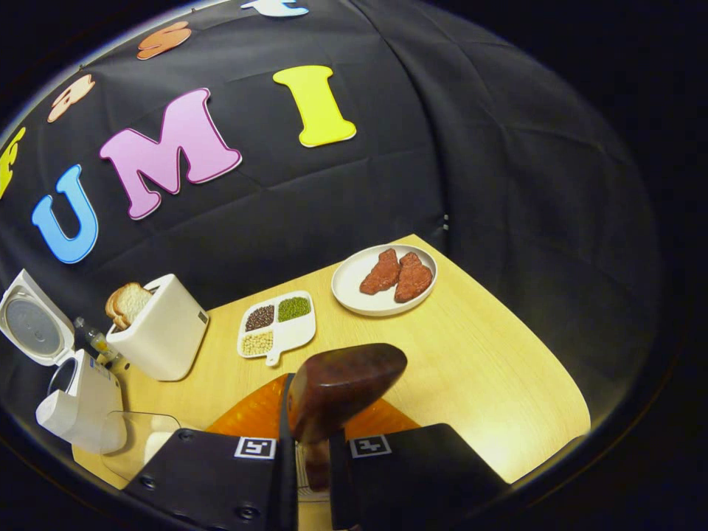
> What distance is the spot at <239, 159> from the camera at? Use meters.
Approx. 0.481 meters
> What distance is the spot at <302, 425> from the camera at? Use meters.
Approx. 0.064 meters
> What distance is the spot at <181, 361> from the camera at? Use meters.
Approx. 0.323 meters
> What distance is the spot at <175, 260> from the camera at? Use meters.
Approx. 0.507 meters
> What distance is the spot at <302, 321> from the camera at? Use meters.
Approx. 0.400 meters
